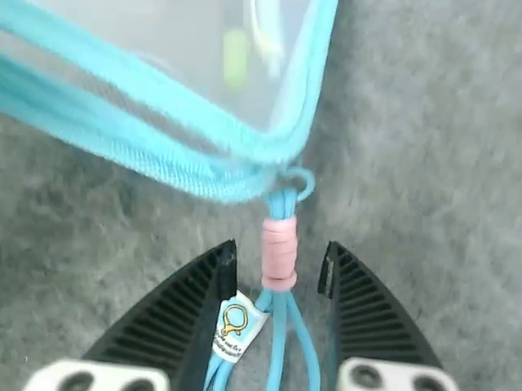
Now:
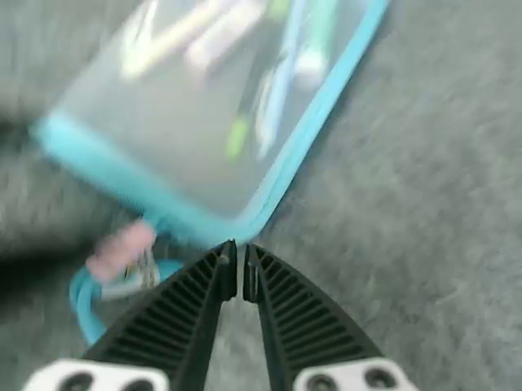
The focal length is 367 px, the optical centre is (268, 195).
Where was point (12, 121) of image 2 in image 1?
out of view
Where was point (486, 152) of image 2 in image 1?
[472, 41]
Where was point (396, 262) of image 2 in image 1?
[384, 174]
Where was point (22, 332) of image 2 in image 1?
out of view
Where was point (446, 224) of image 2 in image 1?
[436, 125]
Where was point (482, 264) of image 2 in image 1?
[482, 164]
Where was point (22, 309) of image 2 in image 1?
out of view
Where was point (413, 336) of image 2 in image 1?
[412, 252]
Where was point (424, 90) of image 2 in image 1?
out of view
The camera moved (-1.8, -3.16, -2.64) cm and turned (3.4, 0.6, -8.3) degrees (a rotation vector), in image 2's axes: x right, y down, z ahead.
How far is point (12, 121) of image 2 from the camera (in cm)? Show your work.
Same point in image 1: out of view, so can't triangulate
Depth ≈ 20.6 cm
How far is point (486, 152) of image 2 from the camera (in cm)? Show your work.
Same point in image 1: (472, 41)
Lens distortion: small
With the camera's turn undone = (472, 41) rotated by (-3.4, -0.6, 8.3) degrees = (481, 96)
Shift in y = 96 − 152 = -56 px
Pixels from centre = 96 − 195 = -99 px
Depth = (focal length × move down − pixels from centre × move ahead) / shift = (367 × (-3.16) − (-99) × (-2.64)) / (-56) = (-1159.72 − 261.36) / (-56) = -1421.08 / (-56) = 25.4 cm
